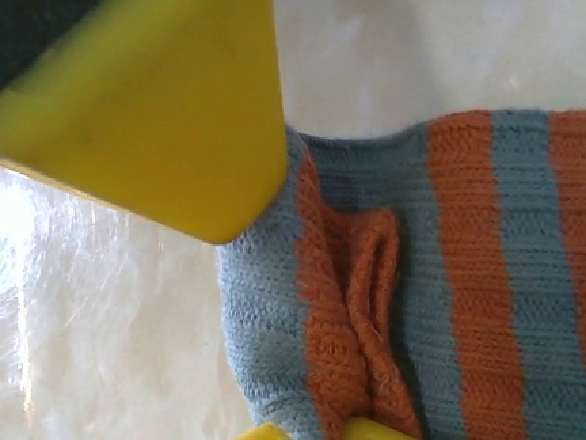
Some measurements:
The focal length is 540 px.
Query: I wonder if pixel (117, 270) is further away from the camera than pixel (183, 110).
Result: Yes
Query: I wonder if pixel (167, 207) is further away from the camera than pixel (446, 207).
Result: No
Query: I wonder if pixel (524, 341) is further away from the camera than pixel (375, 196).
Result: No
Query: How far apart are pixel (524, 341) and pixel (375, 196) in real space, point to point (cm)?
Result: 3.8 cm
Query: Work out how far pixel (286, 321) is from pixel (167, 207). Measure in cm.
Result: 3.1 cm
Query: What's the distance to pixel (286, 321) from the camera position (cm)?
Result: 8.5 cm
